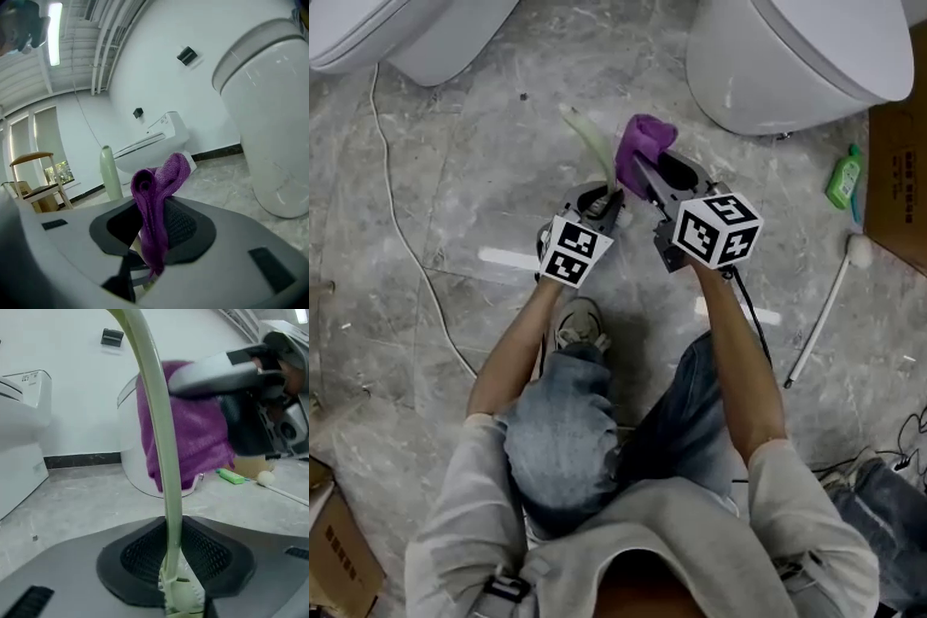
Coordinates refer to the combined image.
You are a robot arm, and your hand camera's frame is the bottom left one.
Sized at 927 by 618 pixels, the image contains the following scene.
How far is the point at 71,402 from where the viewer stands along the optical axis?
75.6 cm

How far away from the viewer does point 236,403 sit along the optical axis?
10.9 centimetres

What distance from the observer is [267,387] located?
0.084 meters

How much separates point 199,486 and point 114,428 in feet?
2.529

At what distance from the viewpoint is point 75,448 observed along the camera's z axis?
852mm

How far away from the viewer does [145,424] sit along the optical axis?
0.386 ft

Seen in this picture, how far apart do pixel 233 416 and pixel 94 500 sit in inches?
20.08

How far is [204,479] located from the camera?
0.661 metres

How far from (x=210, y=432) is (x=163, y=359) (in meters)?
1.276

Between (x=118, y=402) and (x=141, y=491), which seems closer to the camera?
(x=141, y=491)

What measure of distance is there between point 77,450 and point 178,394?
971 millimetres

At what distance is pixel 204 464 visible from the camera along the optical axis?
0.096 metres

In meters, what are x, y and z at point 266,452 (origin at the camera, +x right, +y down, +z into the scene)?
(0.130, -0.012, 0.104)

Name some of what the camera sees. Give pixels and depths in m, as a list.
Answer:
- toilet brush (161, 429): 0.066 m

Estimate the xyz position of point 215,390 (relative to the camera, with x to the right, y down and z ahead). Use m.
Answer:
(0.058, -0.073, 0.097)

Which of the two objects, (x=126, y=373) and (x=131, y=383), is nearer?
(x=131, y=383)

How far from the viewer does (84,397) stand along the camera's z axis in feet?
2.587

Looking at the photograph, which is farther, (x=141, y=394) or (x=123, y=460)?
(x=123, y=460)
